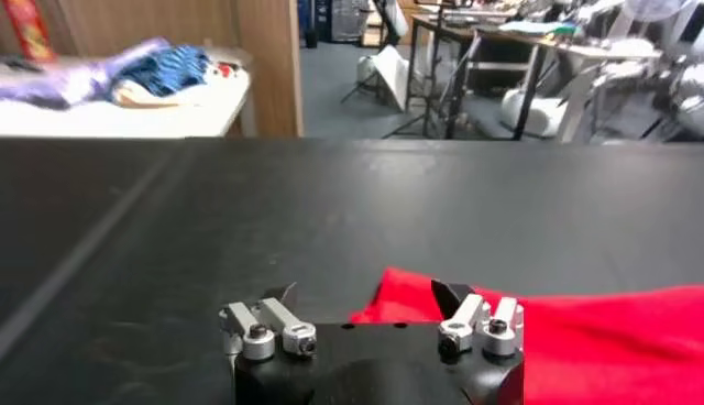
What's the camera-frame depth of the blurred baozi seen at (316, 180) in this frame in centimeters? No blurred baozi in view
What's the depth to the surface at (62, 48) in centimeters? About 109.8 centimetres
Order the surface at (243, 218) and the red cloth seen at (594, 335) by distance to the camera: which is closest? The red cloth seen at (594, 335)
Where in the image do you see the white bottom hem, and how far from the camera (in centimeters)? Not in this picture
